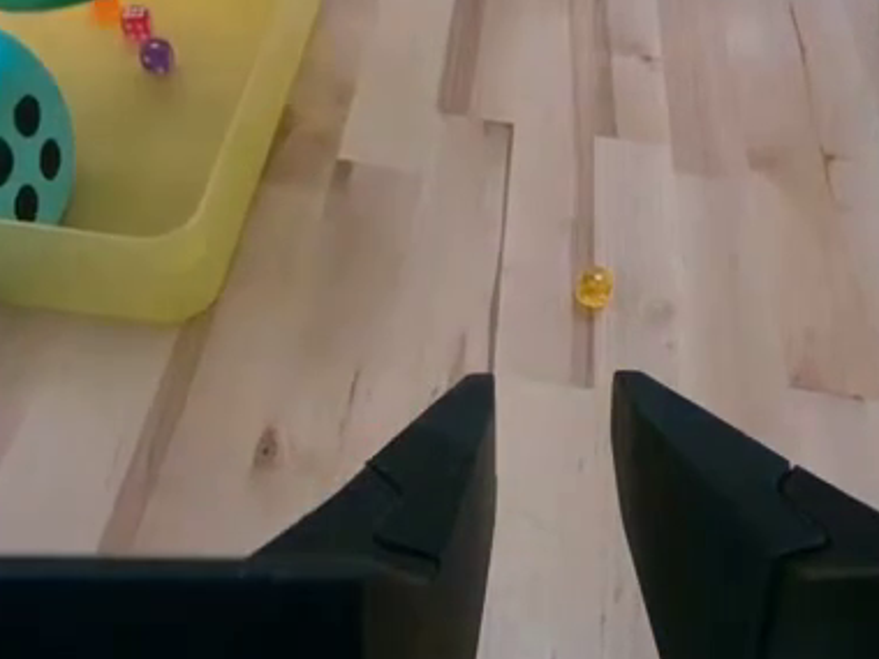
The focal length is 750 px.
(1) With the camera's leftward direction counted as positive, is the sideways correction the gripper needs to line up with the small purple die at (156, 54) positive or negative? Answer in JSON.
Solution: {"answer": "positive"}
(2) Someone sees this photo directly on a screen. Which half, right or left, should they look at to find the part of the yellow tray at (130, 262)? Answer in JSON.
Solution: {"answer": "left"}
(3) Imagine wiping the image blank with a sideways stroke beginning at the right border. Does the yellow tray at (130, 262) vanish ahead of the centre point? Answer in JSON.
Solution: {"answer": "no"}
(4) If someone accidentally deleted half the image and the small purple die at (156, 54) survived, which half went, left or right? Answer in JSON.
Solution: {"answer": "right"}
